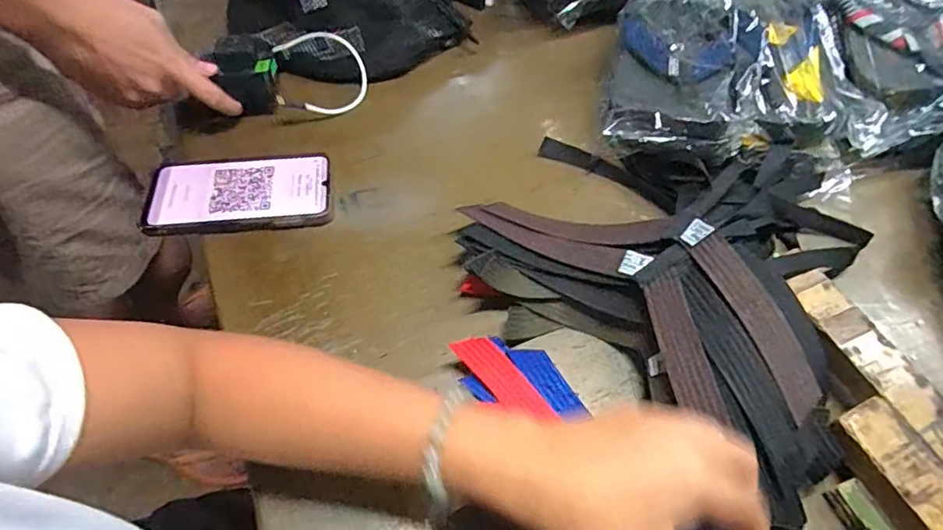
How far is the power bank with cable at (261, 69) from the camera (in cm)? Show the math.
Opposite edges: (212, 77), (367, 77)
Physical size across the view ≈ 15.9 cm
Size in pixels = 367 − 212 = 155 px
Focal length ≈ 550 px
Distance from the camera = focal length × physical size ÷ size in pixels = 550 × 15.9 ÷ 155 = 56.4 cm
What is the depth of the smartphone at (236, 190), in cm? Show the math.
Opposite edges: (145, 202), (331, 189)
Physical size across the view ≈ 16.8 cm
Size in pixels = √((331 − 145)² + (202 − 189)²) = 186 px
Distance from the camera = focal length × physical size ÷ size in pixels = 550 × 16.8 ÷ 186 = 49.7 cm
